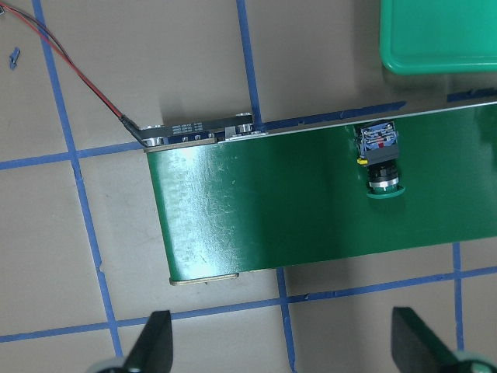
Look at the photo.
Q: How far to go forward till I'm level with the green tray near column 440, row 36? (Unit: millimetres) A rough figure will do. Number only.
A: 301
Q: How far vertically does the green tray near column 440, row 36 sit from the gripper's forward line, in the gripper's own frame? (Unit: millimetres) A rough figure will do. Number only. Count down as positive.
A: -208
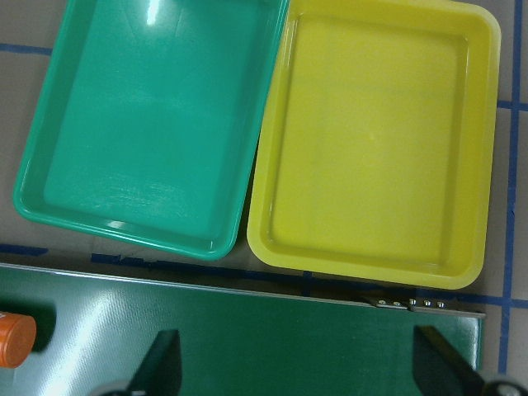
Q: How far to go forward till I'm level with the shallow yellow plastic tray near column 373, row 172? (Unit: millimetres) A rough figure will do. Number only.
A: 299
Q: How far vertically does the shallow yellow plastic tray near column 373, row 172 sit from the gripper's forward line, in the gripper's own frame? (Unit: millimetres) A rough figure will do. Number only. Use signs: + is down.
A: -55
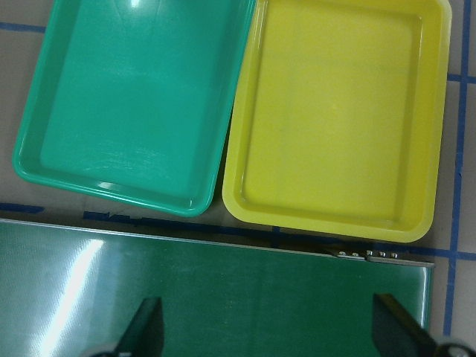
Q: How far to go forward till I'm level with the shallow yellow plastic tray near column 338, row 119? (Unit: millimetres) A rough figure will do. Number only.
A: 308
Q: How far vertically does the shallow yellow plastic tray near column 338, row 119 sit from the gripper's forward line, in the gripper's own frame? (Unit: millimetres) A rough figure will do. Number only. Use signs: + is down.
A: -102
